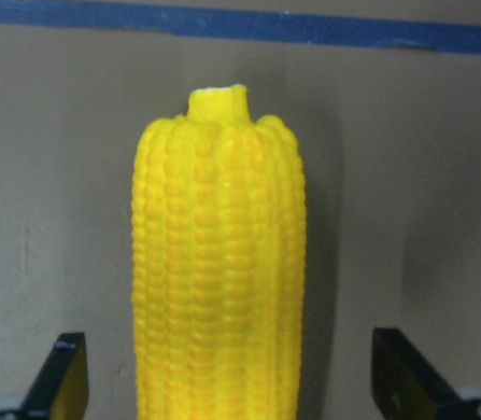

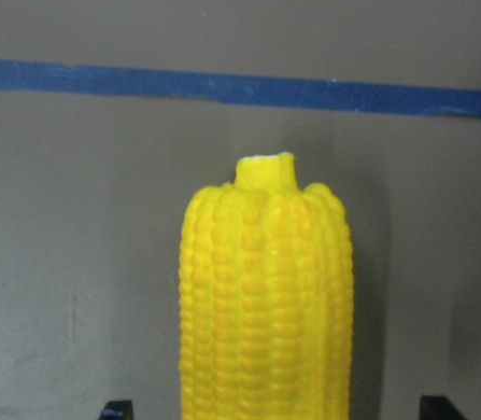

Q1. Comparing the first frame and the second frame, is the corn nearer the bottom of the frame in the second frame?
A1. Yes

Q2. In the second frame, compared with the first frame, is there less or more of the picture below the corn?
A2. Less

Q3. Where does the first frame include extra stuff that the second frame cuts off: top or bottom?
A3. Bottom

